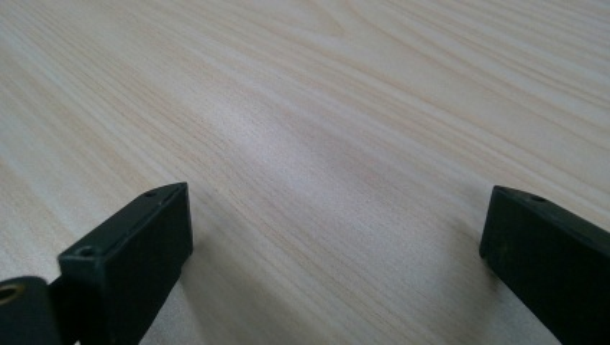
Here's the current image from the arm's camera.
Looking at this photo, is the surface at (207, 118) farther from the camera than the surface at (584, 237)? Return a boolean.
true
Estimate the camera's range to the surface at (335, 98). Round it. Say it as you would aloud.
five inches
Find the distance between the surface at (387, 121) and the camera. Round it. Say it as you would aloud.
five inches
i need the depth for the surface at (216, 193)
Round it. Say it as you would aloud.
four inches
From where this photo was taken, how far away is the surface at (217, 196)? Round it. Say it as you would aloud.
four inches
